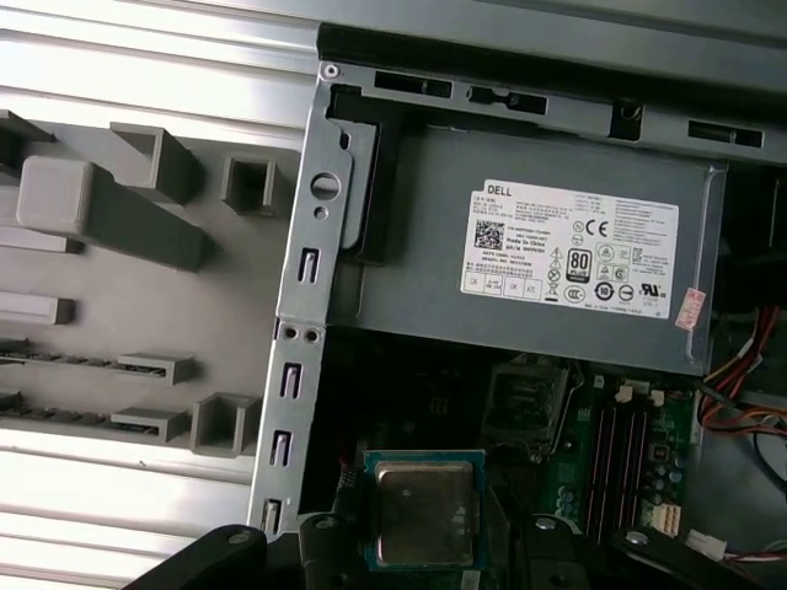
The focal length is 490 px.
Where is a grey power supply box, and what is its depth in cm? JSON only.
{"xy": [547, 245], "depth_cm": 17.6}
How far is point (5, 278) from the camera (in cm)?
31.9
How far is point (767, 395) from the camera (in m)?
0.272
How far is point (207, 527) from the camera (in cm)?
32.7
